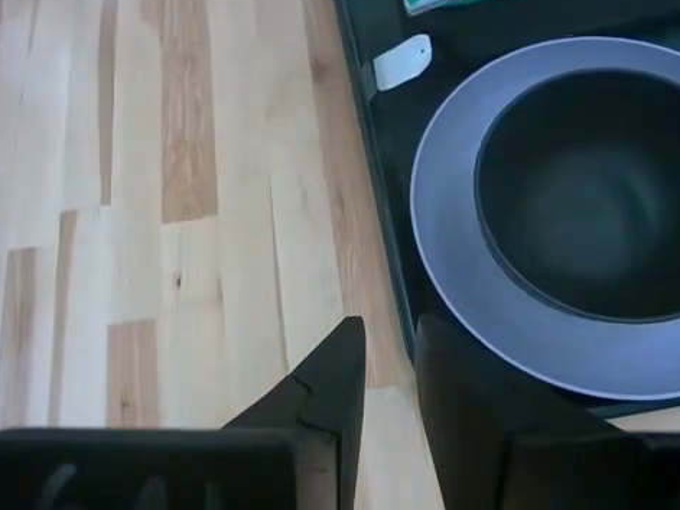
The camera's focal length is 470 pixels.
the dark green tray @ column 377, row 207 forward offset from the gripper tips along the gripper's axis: 23.4 centimetres.
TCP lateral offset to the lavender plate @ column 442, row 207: Right 5.9 centimetres.
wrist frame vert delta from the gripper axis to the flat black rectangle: Up 10.7 centimetres.
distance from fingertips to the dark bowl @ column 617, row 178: 26.7 centimetres.
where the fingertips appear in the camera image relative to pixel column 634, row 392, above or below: Above.
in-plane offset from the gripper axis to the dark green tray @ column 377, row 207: Right 1.3 centimetres, then down 3.3 centimetres.
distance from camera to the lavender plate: 33.4 centimetres.
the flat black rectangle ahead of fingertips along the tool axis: 33.3 centimetres.
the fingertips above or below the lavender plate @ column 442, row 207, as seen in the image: Below.
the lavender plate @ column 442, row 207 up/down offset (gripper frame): Down 3.1 centimetres.
